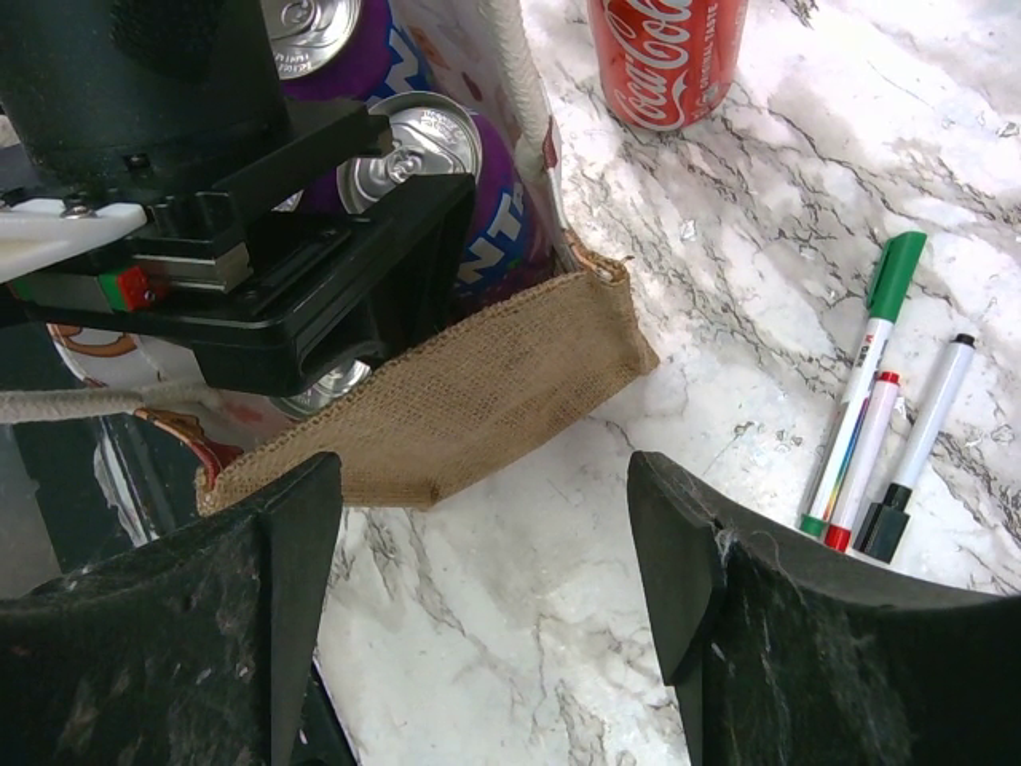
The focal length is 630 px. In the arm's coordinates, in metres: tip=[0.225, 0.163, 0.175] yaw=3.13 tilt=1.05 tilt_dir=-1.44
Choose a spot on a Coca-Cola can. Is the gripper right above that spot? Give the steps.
Coca-Cola can: pixel (667, 55)
Where the gripper would land: (572, 471)
Error right in the picture ≈ 0.051 m
Error up in the picture ≈ 0.163 m
Picture right, in the arm's axes = (cos(yaw), sin(yaw)) = (cos(3.13), sin(3.13)) = (-1.000, 0.012)
Picture up, in the arm's axes = (-sin(yaw), cos(yaw)) = (-0.012, -1.000)
Move = error right × picture right + error up × picture up = 0.051 × (-1.000, 0.012) + 0.163 × (-0.012, -1.000) = (-0.053, -0.162) m
New position = tip + move = (0.225, 0.163) + (-0.053, -0.162) = (0.172, 0.001) m
Distance to move = √((-0.053)² + (-0.162)²) = 0.170 m
Lined up (within 0.02 m)? 0.170 ≥ 0.02, so no
